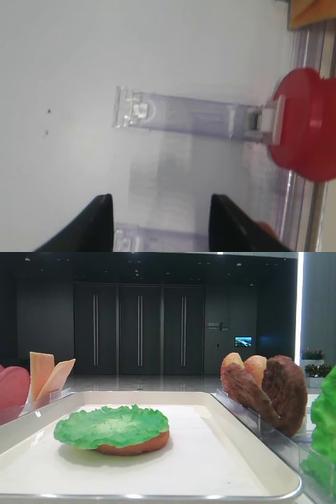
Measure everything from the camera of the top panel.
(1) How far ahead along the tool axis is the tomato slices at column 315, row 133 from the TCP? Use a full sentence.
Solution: The axial distance from the jaws to the tomato slices at column 315, row 133 is 0.101 m.
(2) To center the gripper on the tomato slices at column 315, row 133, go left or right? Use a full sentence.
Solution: Relative to my fingers, the tomato slices at column 315, row 133 is on my right.
